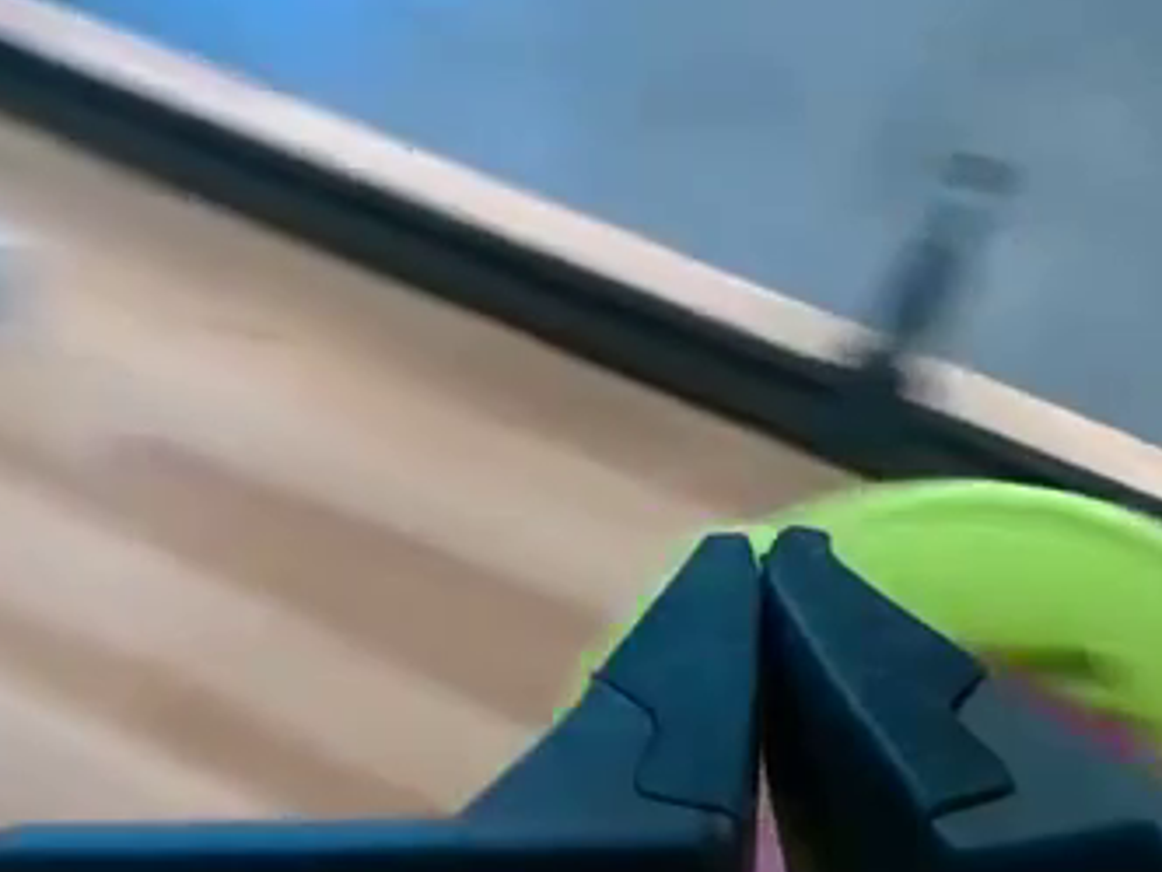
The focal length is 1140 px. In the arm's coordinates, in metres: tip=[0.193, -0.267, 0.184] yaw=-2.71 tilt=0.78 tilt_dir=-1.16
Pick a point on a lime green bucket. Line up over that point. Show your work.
Lime green bucket: at (1044, 576)
Going straight down, the gripper lands at: (683, 774)
Gap right in the image ≈ 0.063 m
Gap up in the image ≈ 0.026 m
Image right, in the arm's axes = (cos(yaw), sin(yaw)) = (cos(-2.71), sin(-2.71)) = (-0.908, -0.418)
Image up, in the arm's axes = (-sin(yaw), cos(yaw)) = (0.418, -0.908)
Move = gap right × image right + gap up × image up = 0.063 × (-0.908, -0.418) + 0.026 × (0.418, -0.908) = (-0.046, -0.050) m
Goal = tip + move = (0.193, -0.267) + (-0.046, -0.050) = (0.147, -0.317) m
Distance to move = √((-0.046)² + (-0.050)²) = 0.068 m
Lined up before the move (within 0.02 m)? 0.068 ≥ 0.02, so no
